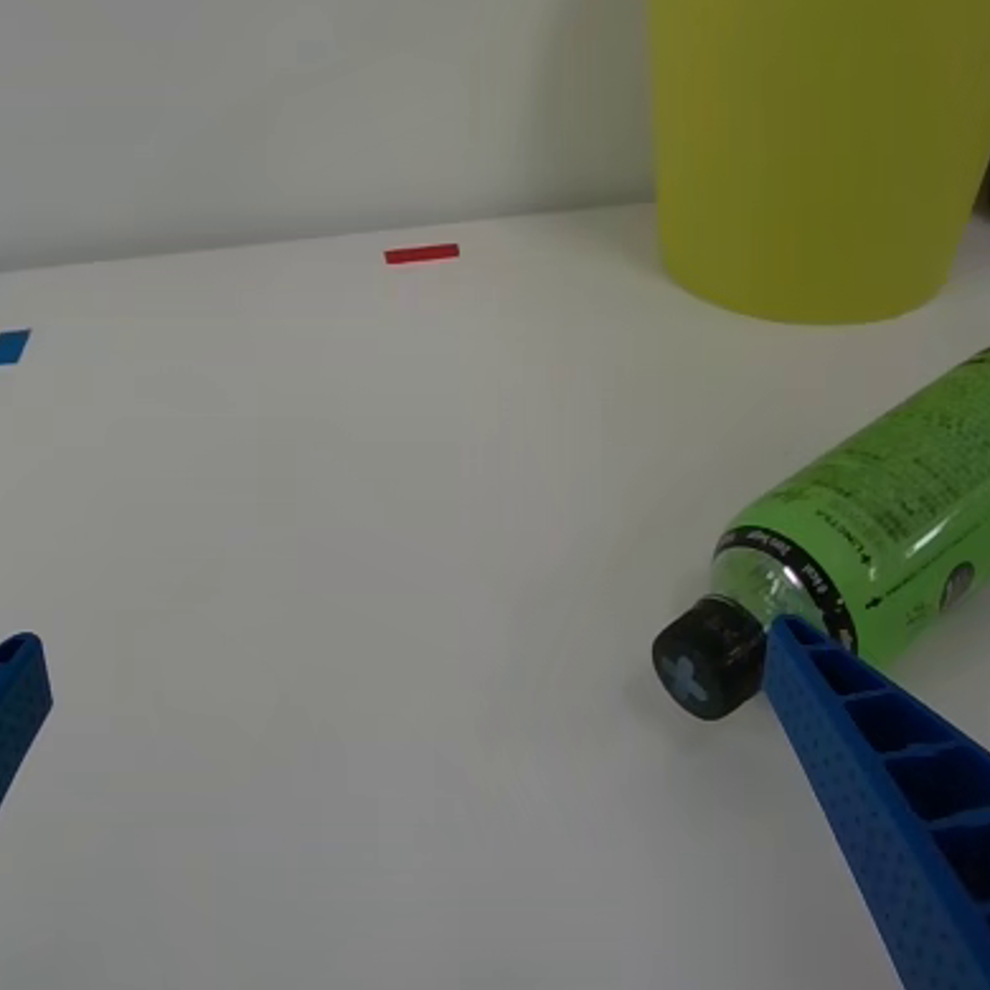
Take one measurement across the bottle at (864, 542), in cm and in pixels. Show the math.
Real size ~ 5.9 cm
Endpoints: (813, 465), (922, 628)
Apparent size = sqrt((922 - 813)**2 + (628 - 465)**2) = 196 px
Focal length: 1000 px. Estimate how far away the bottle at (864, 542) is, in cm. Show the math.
Distance = focal length * real size / apparent size = 1000 * 5.9 / 196 = 30.1 cm
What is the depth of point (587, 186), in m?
0.659
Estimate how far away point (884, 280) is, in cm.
49.9
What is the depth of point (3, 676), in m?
0.131
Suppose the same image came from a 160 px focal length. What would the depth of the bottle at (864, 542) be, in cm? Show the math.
Distance = focal length * real size / apparent size = 160 * 5.9 / 196 = 4.8 cm
